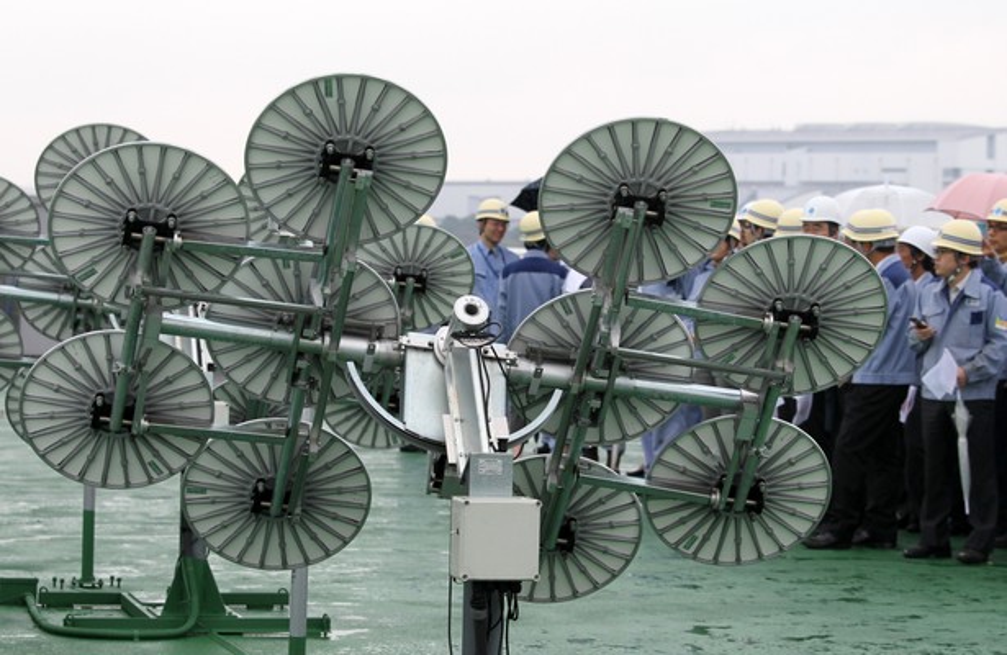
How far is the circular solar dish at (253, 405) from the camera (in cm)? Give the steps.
Edges: (217, 386), (284, 416)
Physical size ≈ 35.0 cm
Size in the image = √((284 − 217)² + (416 − 386)²) = 73 px
Focal length ≈ 1970 px
Distance = focal length × physical size ÷ size in the image = 1970 × 35.0 ÷ 73 = 944.5 cm
